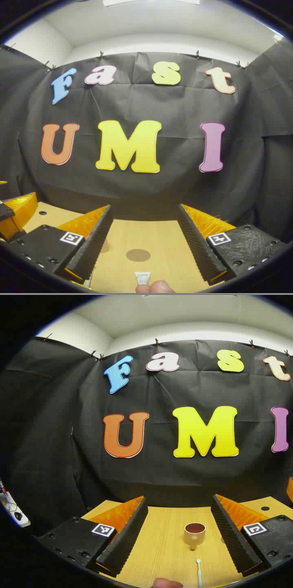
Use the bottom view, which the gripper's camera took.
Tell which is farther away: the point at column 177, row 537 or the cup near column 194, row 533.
The point at column 177, row 537
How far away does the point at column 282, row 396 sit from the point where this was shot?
40.0 centimetres
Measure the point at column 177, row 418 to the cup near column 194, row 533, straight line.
59.7 centimetres
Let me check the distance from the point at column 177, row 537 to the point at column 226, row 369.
103.3 centimetres
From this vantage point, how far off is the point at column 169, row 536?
39.0 centimetres
